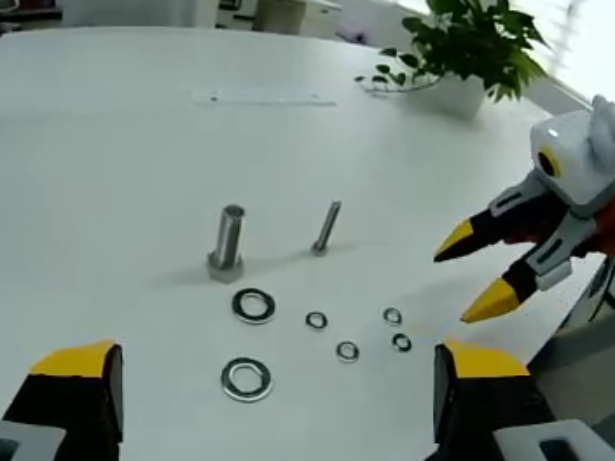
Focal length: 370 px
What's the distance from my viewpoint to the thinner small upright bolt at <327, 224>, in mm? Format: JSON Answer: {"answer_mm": 354}
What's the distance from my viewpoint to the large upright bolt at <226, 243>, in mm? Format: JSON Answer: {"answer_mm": 296}
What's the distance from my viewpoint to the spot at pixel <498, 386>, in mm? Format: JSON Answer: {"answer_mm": 82}
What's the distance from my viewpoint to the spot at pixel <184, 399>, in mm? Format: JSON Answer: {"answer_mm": 226}
